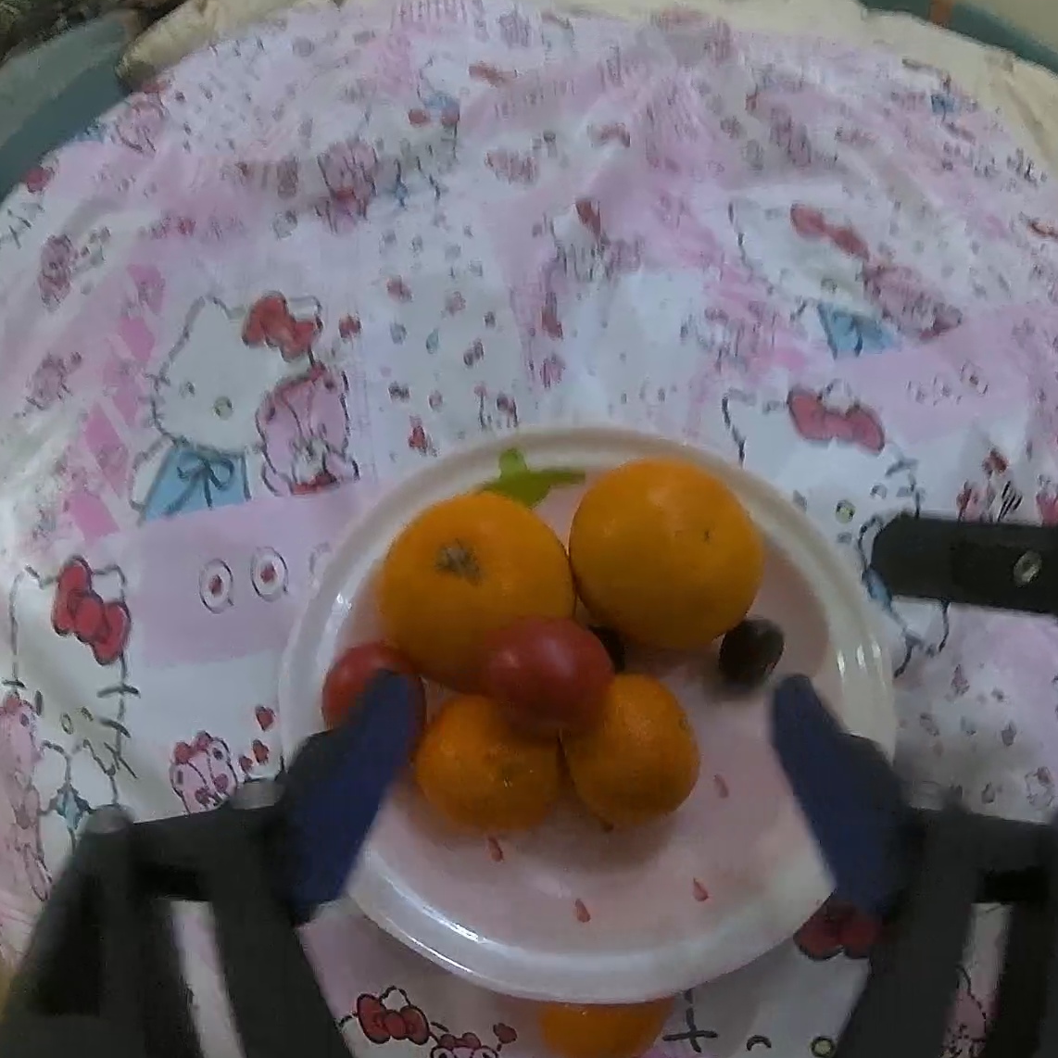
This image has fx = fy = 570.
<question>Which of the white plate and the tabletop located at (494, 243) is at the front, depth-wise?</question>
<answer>the white plate</answer>
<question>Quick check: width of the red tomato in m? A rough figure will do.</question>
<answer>about 0.03 metres</answer>
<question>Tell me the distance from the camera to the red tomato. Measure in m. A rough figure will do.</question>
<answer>about 0.14 metres</answer>
